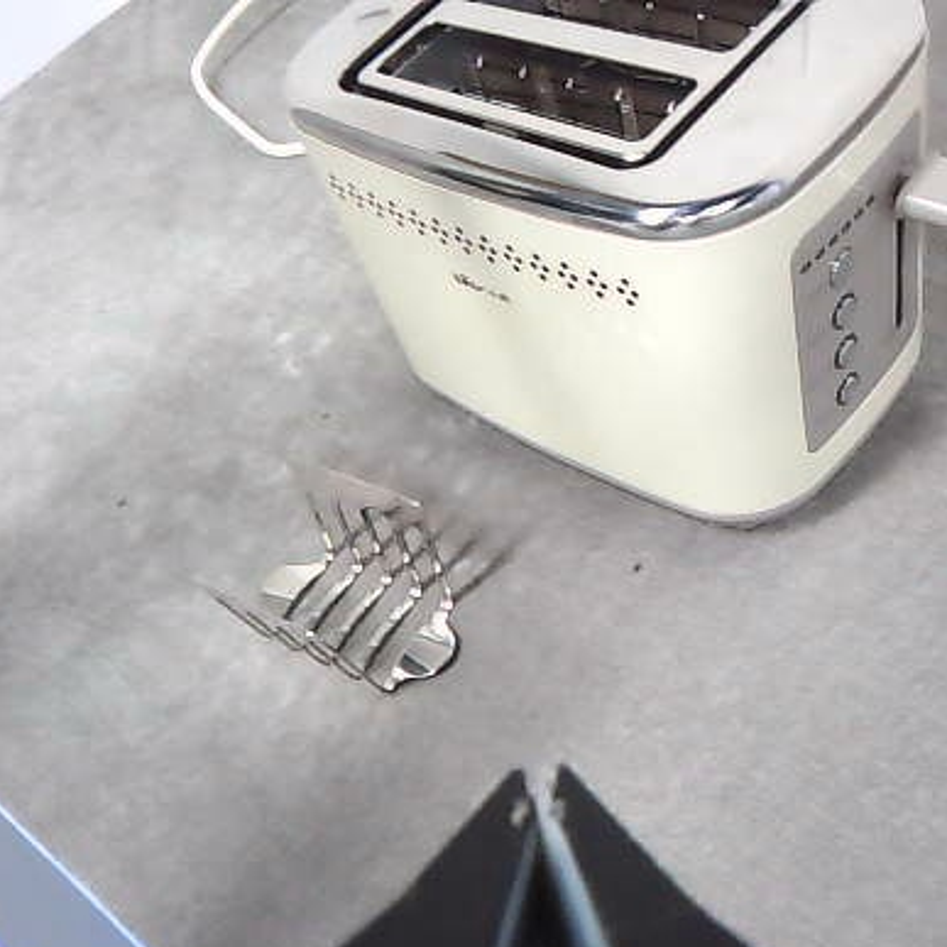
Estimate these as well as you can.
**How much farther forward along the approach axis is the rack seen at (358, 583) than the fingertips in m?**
The rack seen at (358, 583) is 0.386m ahead.

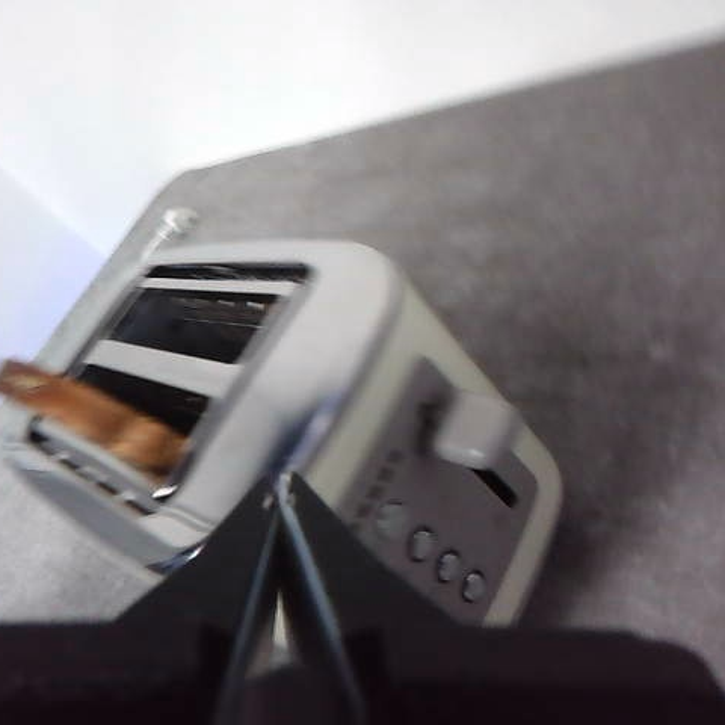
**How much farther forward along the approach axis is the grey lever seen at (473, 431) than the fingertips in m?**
The grey lever seen at (473, 431) is 0.107m ahead.

